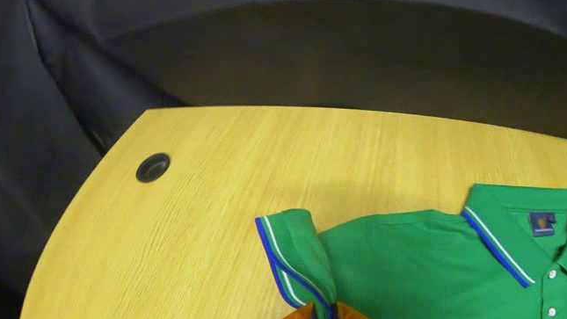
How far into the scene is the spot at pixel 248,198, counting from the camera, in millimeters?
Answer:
278 millimeters
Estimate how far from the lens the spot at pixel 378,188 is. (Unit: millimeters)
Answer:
255 millimeters
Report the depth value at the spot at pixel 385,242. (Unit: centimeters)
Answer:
20.7 centimeters
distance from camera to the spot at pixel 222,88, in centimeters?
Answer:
38.3 centimeters
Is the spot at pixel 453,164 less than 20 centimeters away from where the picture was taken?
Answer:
no
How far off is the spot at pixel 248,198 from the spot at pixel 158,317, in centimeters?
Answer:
15.9 centimeters
